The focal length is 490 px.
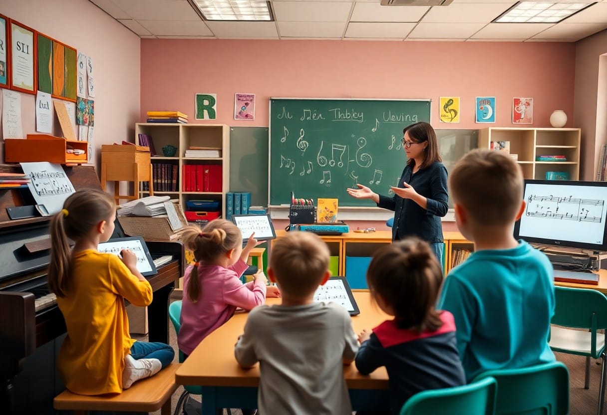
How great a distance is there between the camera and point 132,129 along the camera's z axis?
512 cm

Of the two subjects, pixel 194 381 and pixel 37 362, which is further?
pixel 37 362

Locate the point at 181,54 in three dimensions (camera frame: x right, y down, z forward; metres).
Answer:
(-1.31, -1.64, 5.22)

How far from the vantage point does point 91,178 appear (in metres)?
2.77

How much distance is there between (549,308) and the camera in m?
1.23

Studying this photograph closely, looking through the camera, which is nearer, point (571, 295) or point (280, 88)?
point (571, 295)

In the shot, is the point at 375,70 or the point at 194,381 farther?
the point at 375,70

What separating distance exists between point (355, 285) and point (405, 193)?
1.74 metres

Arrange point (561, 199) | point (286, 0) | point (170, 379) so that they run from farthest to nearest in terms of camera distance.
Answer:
point (286, 0) → point (561, 199) → point (170, 379)

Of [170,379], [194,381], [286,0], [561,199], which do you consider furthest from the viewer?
[286,0]

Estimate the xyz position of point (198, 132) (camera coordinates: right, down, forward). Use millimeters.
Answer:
(-1124, -808, 5246)

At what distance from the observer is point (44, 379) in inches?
83.2

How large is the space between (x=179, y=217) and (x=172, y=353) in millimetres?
1985

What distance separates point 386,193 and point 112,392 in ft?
13.1

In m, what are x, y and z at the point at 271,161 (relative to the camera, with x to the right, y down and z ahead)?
(-0.34, -0.49, 5.26)

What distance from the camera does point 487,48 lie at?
17.0ft

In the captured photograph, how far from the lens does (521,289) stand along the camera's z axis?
1.20 m

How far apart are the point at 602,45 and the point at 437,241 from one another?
10.8 feet

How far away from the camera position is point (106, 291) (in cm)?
165

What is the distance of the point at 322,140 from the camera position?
17.2 ft

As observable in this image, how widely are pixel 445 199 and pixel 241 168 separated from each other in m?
2.94

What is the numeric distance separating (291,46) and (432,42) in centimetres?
150

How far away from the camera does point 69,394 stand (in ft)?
5.49
